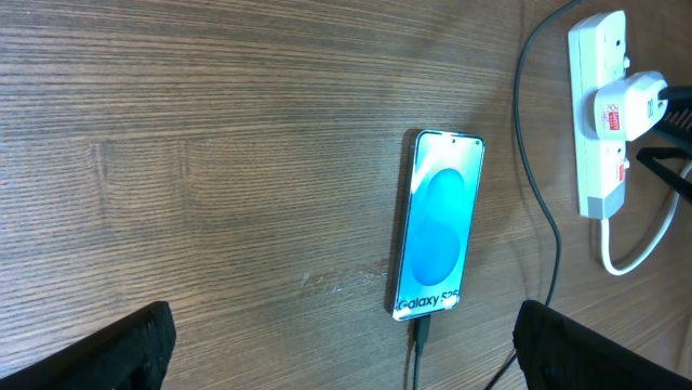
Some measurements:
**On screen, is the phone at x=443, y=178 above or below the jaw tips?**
above

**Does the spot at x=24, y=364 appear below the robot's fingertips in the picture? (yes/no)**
yes

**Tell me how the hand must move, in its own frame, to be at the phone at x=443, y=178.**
right 7.3 centimetres, down 3.2 centimetres and forward 17.3 centimetres

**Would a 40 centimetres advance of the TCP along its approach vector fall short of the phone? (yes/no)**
no

